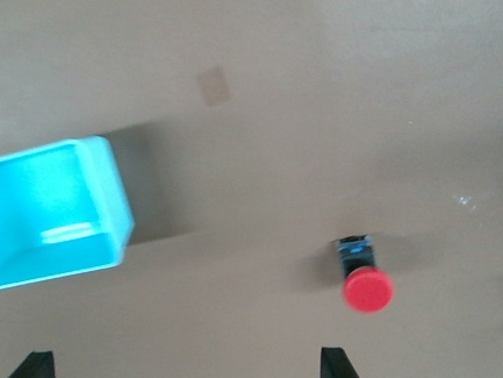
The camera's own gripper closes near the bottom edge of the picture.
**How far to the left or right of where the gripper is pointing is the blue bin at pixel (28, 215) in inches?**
7.0 inches left

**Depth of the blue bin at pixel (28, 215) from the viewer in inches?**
approx. 17.5 inches

